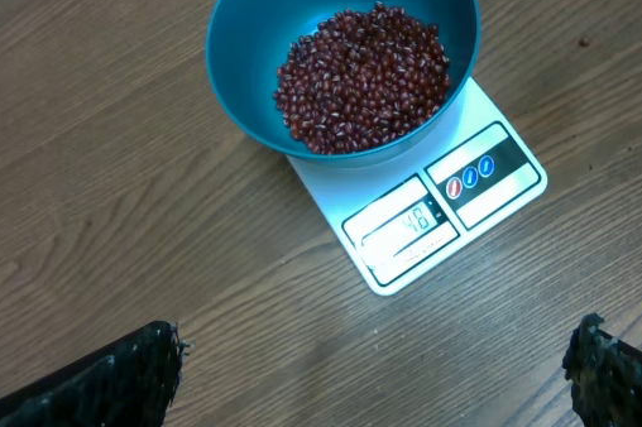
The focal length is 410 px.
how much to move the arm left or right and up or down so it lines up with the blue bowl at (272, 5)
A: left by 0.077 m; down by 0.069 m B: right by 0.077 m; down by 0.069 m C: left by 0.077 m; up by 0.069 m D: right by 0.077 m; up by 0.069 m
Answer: C
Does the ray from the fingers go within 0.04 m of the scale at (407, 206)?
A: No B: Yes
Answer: A
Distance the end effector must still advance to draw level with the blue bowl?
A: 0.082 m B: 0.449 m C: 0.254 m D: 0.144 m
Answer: C
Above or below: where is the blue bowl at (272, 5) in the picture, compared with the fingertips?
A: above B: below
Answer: A
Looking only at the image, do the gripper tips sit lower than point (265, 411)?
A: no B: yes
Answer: A
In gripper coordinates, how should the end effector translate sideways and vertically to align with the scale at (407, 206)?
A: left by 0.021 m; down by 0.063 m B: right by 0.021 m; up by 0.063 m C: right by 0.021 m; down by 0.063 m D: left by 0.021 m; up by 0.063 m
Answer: C
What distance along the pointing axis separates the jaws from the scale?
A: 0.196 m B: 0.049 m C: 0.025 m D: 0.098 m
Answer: A
